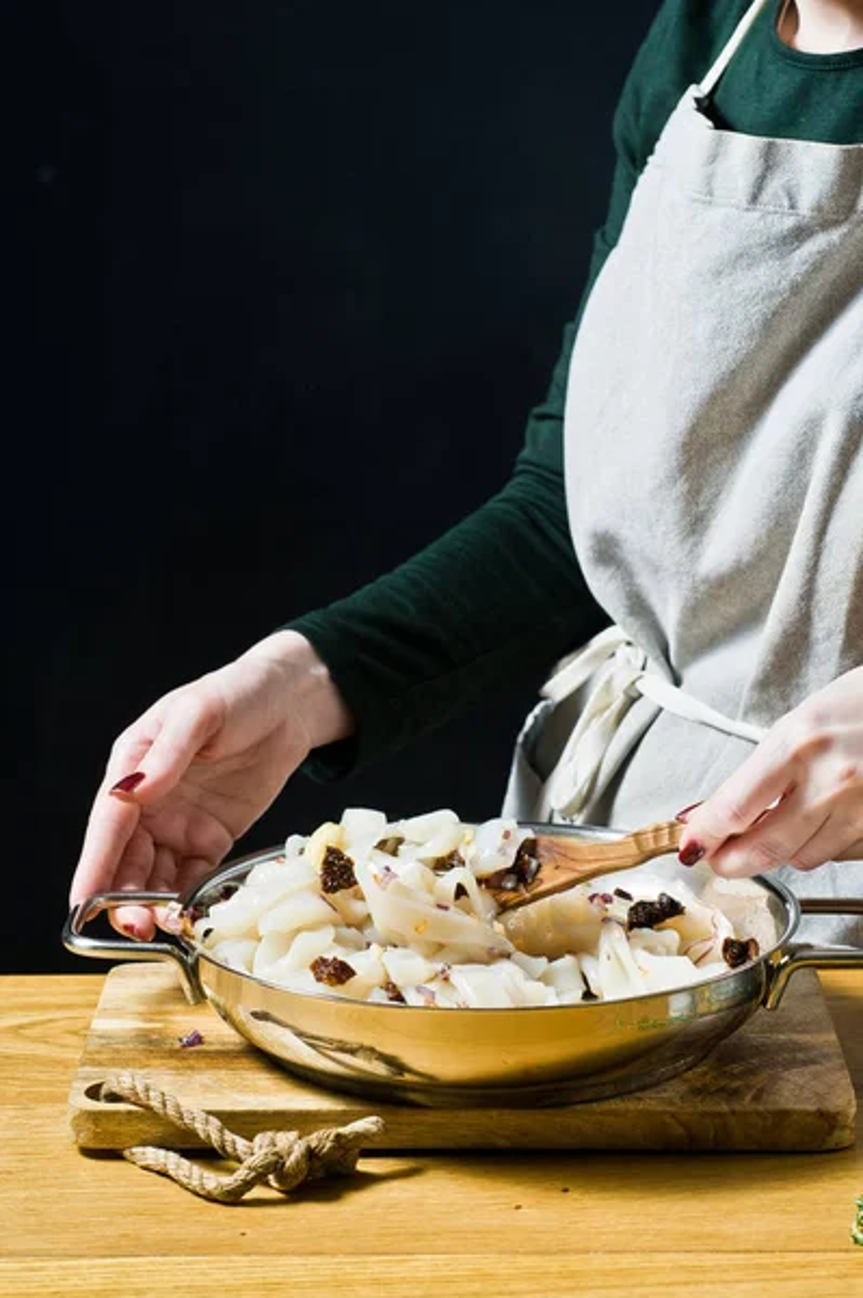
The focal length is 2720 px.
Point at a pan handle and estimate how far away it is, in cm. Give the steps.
Pixel: (128, 944)
Edge pixels: (72, 909), (195, 970)
Span in the image = √((195 − 72)² + (970 − 909)²) = 137 px
Actual span ≈ 6.3 cm
Distance = focal length × actual span ÷ span in the image = 2720 × 6.3 ÷ 137 = 125.1 cm
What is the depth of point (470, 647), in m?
1.62
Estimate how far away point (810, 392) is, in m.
1.40
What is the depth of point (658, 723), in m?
1.50
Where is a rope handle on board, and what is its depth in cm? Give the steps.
Pixel: (249, 1154)
Edge pixels: (100, 1095), (355, 1164)
Span in the image = √((355 − 100)² + (1164 − 1095)²) = 264 px
Actual span ≈ 11.1 cm
Distance = focal length × actual span ÷ span in the image = 2720 × 11.1 ÷ 264 = 114.4 cm
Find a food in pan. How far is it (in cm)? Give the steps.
Pixel: (455, 926)
Edge pixels: (187, 918), (762, 939)
Span in the image = √((762 − 187)² + (939 − 918)²) = 575 px
Actual span ≈ 25.8 cm
Distance = focal length × actual span ÷ span in the image = 2720 × 25.8 ÷ 575 = 122.0 cm
